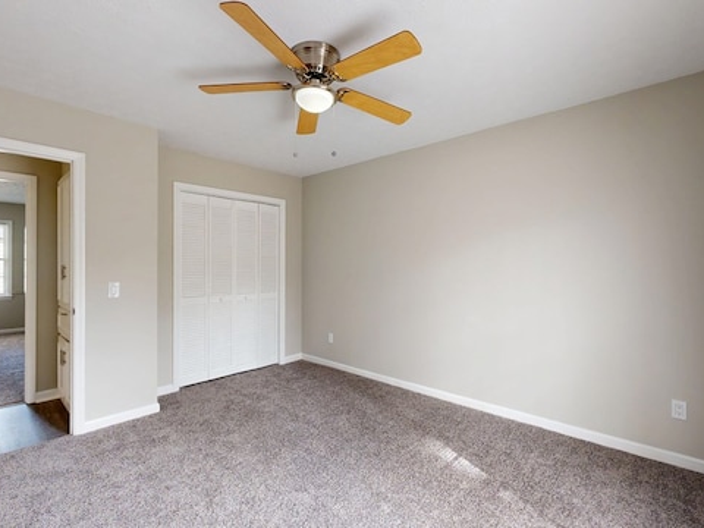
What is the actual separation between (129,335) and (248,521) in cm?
189

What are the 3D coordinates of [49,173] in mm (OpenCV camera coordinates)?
(-2890, -862, 3662)

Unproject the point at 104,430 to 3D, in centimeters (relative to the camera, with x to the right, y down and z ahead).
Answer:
(-186, 125, 288)

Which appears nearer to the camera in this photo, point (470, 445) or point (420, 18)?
point (420, 18)

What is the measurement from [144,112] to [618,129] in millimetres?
3417

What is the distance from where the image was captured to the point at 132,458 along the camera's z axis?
97.7 inches

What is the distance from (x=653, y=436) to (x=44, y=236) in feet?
17.0

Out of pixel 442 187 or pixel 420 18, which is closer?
pixel 420 18

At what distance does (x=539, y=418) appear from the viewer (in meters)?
2.92

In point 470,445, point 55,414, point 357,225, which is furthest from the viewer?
point 357,225

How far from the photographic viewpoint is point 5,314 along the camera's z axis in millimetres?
6927

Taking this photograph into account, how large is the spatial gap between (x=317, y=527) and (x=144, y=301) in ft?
7.44

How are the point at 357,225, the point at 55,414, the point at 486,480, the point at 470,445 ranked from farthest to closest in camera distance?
the point at 357,225 > the point at 55,414 > the point at 470,445 > the point at 486,480

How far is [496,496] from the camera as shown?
208 cm

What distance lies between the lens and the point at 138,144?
3.15 m

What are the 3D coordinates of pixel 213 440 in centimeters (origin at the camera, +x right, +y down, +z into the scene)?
(-99, 126, 273)

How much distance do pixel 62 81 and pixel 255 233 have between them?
236 centimetres

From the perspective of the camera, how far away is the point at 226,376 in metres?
4.23

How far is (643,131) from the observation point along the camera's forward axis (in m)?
2.47

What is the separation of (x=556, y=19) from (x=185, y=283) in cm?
372

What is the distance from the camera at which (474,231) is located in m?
3.31

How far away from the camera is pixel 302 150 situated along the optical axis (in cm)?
380

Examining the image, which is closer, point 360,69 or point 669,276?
point 360,69
